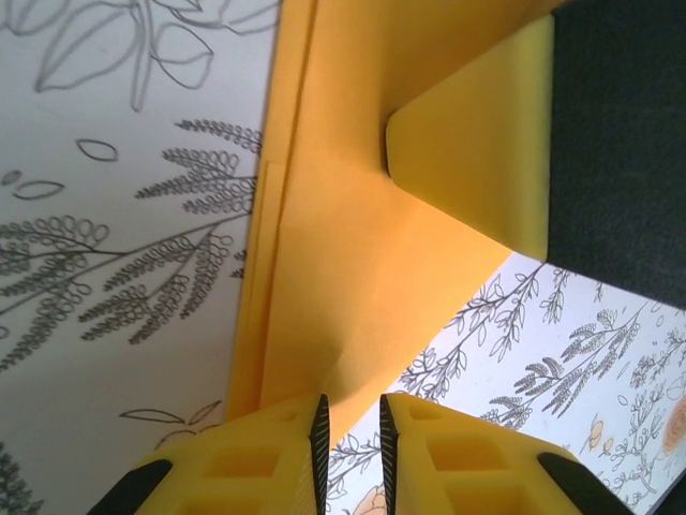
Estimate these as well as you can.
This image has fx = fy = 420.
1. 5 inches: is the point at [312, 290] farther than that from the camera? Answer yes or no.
No.
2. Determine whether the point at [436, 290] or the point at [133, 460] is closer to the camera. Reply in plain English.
Of the point at [436, 290] and the point at [133, 460], the camera is closer to the point at [133, 460].
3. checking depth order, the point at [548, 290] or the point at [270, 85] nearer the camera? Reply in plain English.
Between the point at [270, 85] and the point at [548, 290], the nearer to the camera turns out to be the point at [270, 85].
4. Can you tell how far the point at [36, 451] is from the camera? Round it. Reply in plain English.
Measured from the camera, the point at [36, 451] is 3 inches away.
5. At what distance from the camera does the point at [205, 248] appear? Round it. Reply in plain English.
In this image, the depth of the point at [205, 248] is roughly 3 inches.
